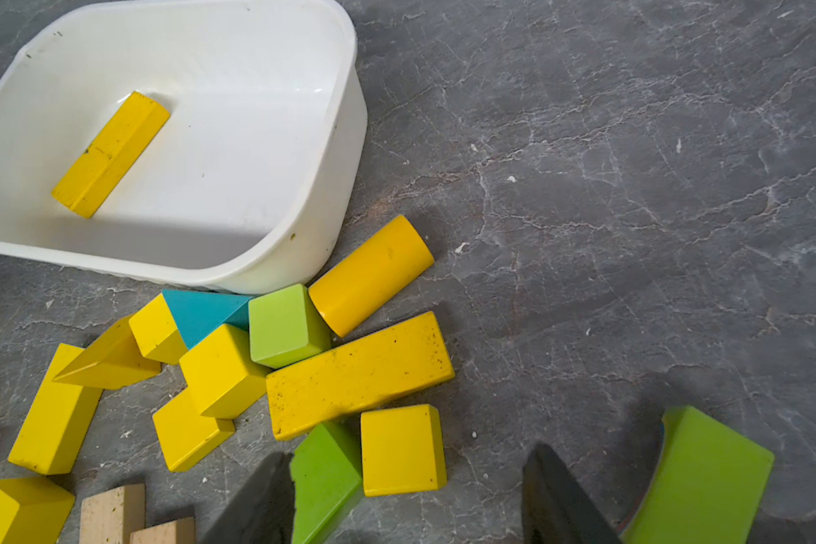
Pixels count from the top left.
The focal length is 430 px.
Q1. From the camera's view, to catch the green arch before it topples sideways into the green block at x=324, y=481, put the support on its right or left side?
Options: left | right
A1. left

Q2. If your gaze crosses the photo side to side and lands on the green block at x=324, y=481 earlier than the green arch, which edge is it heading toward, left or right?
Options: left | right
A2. right

